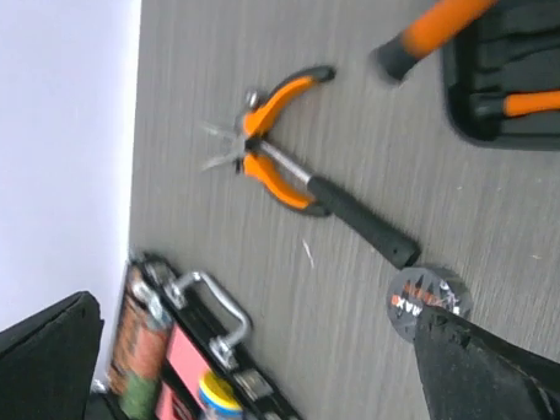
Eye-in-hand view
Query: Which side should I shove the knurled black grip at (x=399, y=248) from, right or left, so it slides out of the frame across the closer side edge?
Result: Left
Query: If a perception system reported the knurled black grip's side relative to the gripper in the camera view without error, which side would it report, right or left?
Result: Right
